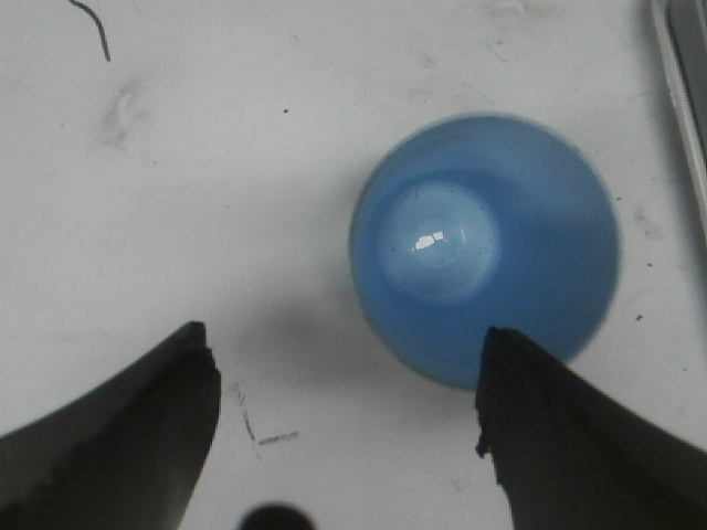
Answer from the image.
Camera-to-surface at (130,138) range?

Estimated at 9.1 inches.

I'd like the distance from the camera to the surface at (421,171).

The depth is 8.7 inches.

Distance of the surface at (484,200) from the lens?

Roughly 8.7 inches from the viewpoint.

